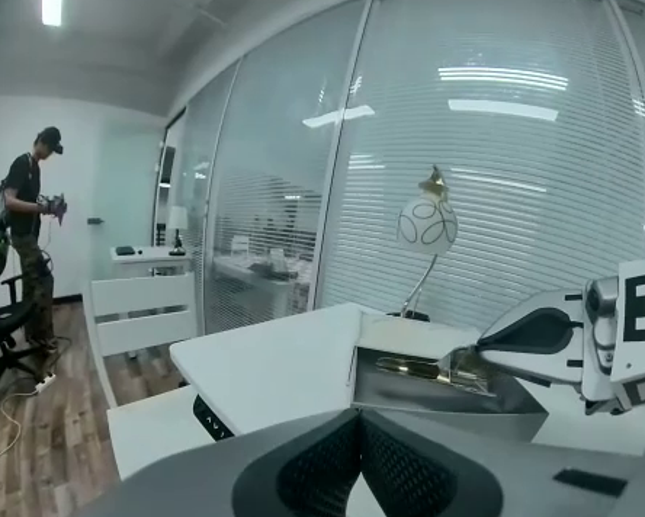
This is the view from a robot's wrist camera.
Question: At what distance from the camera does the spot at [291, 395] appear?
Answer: Around 25 cm.

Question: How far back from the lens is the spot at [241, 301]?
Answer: Around 129 cm.

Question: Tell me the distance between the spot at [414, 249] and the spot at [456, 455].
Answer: Around 40 cm.

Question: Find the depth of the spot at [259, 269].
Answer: Around 117 cm.

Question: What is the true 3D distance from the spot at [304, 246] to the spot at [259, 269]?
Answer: Around 35 cm.

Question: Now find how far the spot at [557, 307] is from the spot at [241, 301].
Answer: Around 137 cm.

